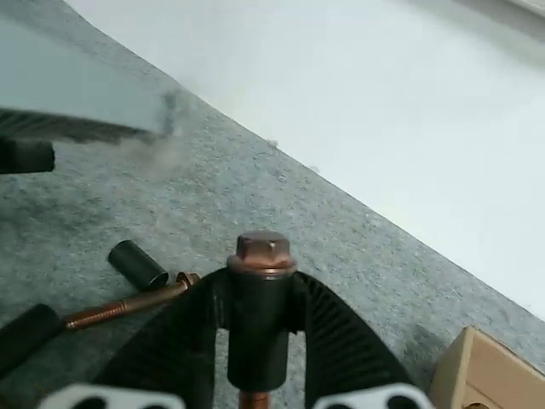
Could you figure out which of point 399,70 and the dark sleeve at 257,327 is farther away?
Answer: point 399,70
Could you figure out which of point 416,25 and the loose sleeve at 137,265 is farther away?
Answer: point 416,25
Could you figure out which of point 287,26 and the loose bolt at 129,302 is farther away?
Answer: point 287,26
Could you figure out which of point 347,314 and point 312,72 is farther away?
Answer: point 312,72
